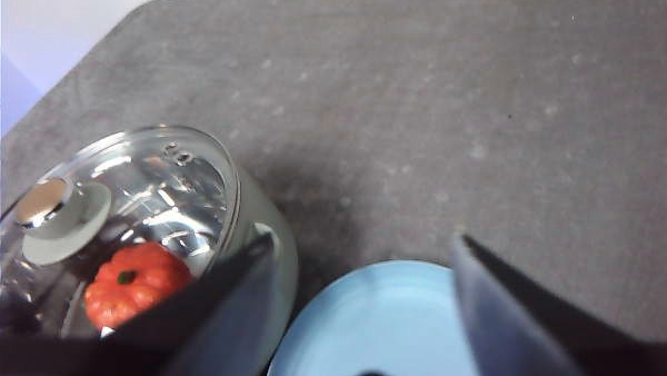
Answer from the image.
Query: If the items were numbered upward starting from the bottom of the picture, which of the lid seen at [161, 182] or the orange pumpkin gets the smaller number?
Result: the orange pumpkin
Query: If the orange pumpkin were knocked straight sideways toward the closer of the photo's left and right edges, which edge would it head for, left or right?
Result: left
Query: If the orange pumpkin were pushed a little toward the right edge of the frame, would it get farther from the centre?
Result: no
